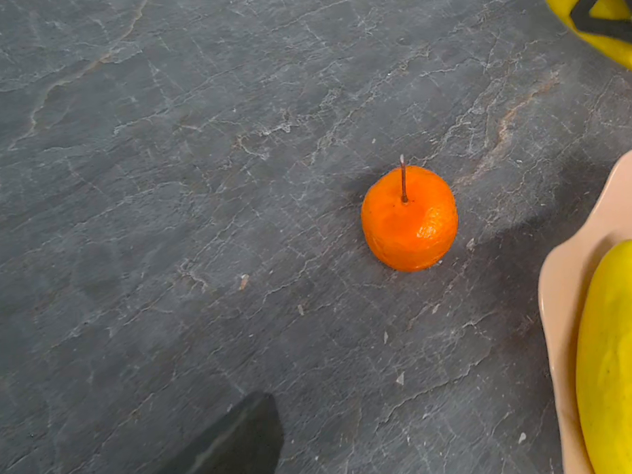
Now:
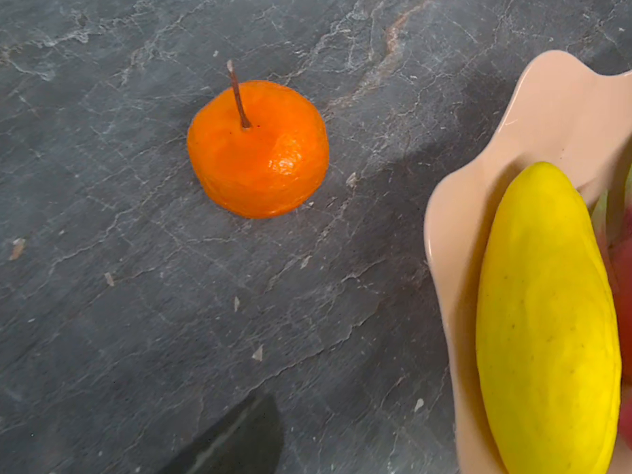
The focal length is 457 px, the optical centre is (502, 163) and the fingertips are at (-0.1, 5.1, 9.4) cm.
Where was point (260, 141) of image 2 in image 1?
[414, 212]
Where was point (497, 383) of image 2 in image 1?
[594, 416]
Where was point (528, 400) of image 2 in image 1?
[620, 431]
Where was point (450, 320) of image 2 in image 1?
[556, 363]
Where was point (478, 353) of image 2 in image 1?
[578, 392]
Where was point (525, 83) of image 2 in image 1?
[617, 173]
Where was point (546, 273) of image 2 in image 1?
out of view
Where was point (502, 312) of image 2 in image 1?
[598, 360]
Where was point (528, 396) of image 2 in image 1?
[620, 428]
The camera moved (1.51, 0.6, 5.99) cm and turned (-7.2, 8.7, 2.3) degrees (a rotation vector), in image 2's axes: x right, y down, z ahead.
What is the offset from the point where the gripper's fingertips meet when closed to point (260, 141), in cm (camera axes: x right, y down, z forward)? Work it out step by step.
Match in image 1: (414, 212)
Lens distortion: small
Corrected for the turn = (414, 212) rotated by (7.2, -8.7, -2.3) degrees = (341, 160)
Disparity in x = 341 - 260 = 81 px
Pixels from centre = 341 - 502 = -161 px
Depth = (focal length · move right - pixels from centre · move ahead) / disparity = (457 · 1.51 - (-161) · 5.99) / 81 = (690.07 - (-964.39)) / 81 = 1654.46 / 81 = 20.4 cm
Right of the camera = (x - centre x) · depth / focal length = (260 - 502) · 20.4 / 457 = -10.8 cm
Down from the camera = (y - centre y) · depth / focal length = (141 - 163) · 20.4 / 457 = -1.0 cm
Offset = (right, down, depth) - fingertips = (-10.8, -1.0, 20.4) - (-0.1, 5.1, 9.4) = (-10.7, -6.1, 11.0) cm
Between the fingers? no
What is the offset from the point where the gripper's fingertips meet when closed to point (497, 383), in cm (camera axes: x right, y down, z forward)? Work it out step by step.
Match in image 1: (594, 416)
Lens distortion: small, but non-square pixels can throw off triangulation
Depth by eye ≈ 16.5 cm
Right of the camera ≈ -0.2 cm
Down from the camera ≈ 7.4 cm
Offset = (right, down, depth) - fingertips = (-0.2, 7.4, 16.5) - (-0.1, 5.1, 9.4) = (-0.1, 2.3, 7.1) cm
Between the fingers? no
